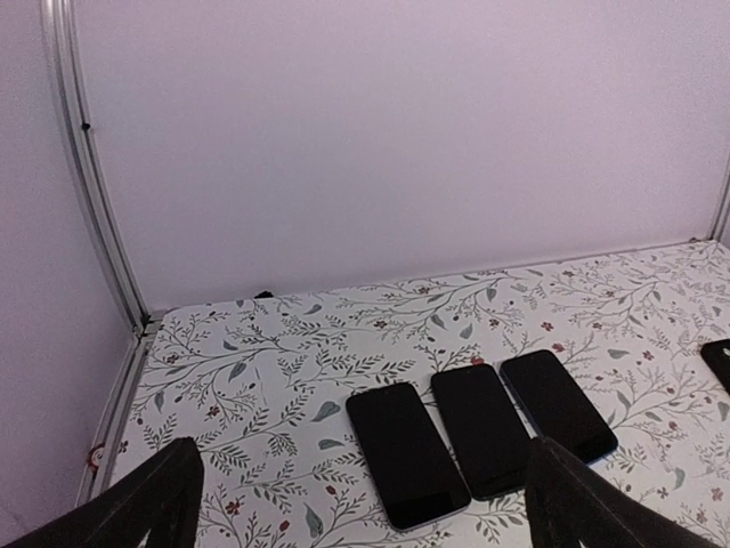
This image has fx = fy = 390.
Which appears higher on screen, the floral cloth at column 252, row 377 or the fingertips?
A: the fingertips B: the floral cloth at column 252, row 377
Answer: B
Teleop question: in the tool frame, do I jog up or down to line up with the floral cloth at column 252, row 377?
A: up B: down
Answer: B
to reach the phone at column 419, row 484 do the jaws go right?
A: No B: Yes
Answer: B
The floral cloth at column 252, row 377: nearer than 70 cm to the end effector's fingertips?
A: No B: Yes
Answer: B
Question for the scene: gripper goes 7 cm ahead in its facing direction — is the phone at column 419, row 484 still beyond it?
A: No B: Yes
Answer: B
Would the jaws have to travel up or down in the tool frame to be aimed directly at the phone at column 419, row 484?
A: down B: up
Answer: A
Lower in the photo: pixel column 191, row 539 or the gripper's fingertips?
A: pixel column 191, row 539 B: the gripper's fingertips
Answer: A
